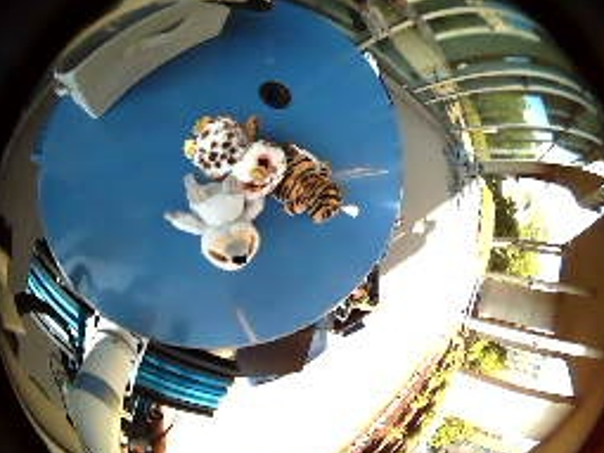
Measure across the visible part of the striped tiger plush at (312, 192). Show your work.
Real size ≈ 9.8 cm
Endpoints: (303, 212), (327, 165)
Apparent size = √((327 − 303)² + (212 − 165)²) = 53 px
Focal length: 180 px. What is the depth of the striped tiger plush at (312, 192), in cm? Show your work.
Distance = focal length × real size / apparent size = 180 × 9.8 / 53 = 33.3 cm
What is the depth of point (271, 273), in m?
0.354
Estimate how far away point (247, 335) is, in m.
0.335
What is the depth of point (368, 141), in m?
0.469
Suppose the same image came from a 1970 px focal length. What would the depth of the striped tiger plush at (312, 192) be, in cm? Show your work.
Distance = focal length × real size / apparent size = 1970 × 9.8 / 53 = 364.3 cm
